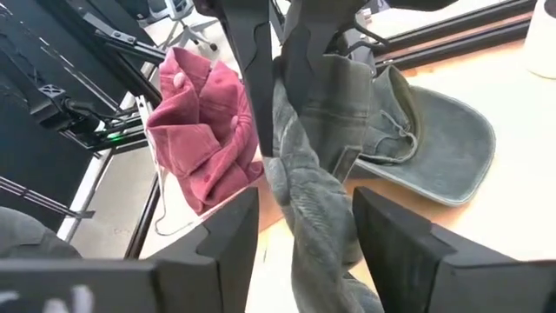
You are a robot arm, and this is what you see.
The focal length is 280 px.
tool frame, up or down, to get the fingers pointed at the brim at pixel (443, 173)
Go down.
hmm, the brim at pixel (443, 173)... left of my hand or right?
Easy: right.
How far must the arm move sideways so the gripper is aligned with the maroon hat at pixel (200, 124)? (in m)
About 0.094 m to the left, I think.
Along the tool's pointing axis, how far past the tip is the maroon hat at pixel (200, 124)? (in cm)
20.1 cm or so.
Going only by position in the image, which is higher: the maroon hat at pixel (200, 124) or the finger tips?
The maroon hat at pixel (200, 124) is higher in the image.
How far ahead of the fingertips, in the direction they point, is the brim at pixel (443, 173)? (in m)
Still 0.199 m.
